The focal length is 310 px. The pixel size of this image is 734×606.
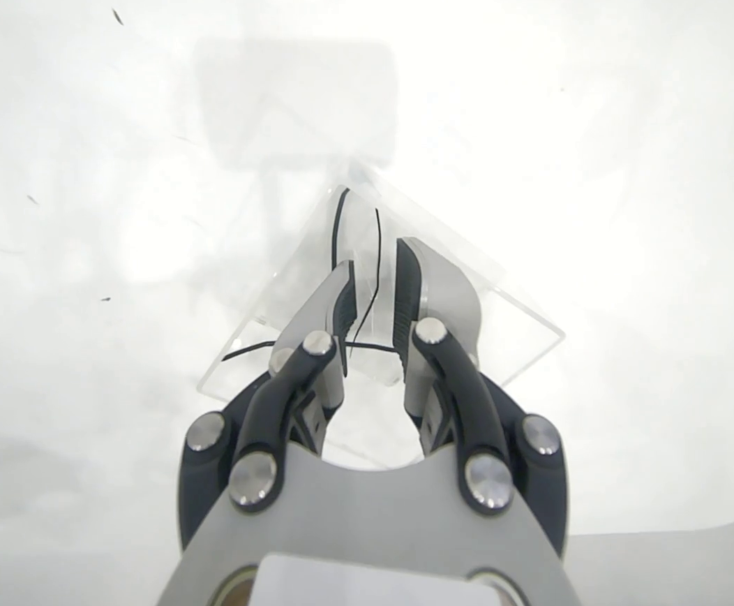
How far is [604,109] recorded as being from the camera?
0.333ft

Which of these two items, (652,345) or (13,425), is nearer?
(652,345)

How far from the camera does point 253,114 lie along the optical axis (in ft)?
0.34

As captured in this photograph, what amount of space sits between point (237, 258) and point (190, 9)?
8.6 cm

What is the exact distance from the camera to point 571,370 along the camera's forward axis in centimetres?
17.8

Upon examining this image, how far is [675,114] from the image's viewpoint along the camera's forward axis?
0.336 feet

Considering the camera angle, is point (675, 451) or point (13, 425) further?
point (675, 451)

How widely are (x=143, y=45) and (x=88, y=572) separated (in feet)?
1.34

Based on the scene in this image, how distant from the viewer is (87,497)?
9.26 inches

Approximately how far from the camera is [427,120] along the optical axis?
0.10 m

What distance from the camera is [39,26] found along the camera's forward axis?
0.09m

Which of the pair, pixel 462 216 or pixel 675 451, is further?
pixel 675 451

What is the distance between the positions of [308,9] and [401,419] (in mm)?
201

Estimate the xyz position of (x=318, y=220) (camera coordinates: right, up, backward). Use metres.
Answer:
(-0.020, 0.035, -0.126)

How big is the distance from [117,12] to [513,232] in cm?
15.8

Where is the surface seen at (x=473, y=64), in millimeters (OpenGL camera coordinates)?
(36, 81, -93)

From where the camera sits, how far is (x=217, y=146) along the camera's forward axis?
109mm
